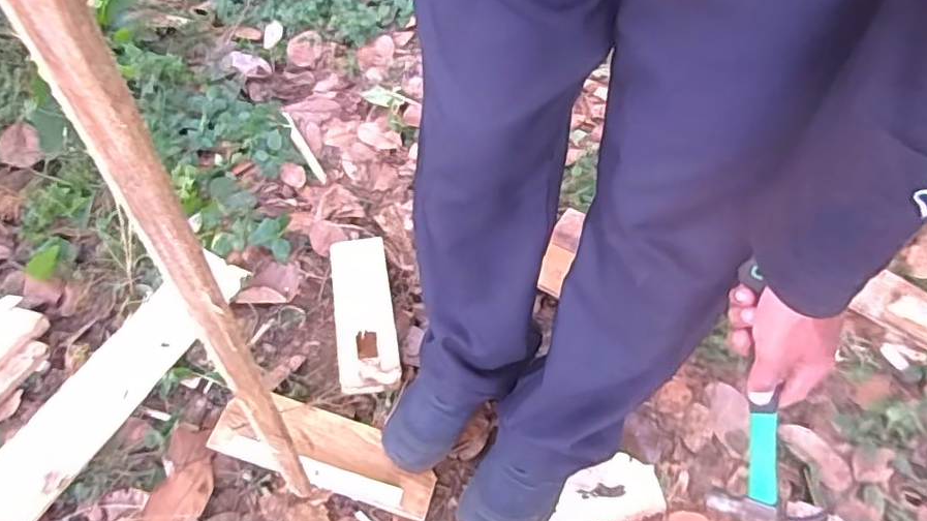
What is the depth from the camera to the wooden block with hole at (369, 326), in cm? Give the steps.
Edges: (357, 239), (371, 393)
Actual size parallel to the image plane ≈ 25.3 cm
Apparent size = √((371 − 357)² + (393 − 239)²) = 155 px
Focal length ≈ 640 px
Distance = focal length × actual size / apparent size = 640 × 25.3 / 155 = 104.5 cm
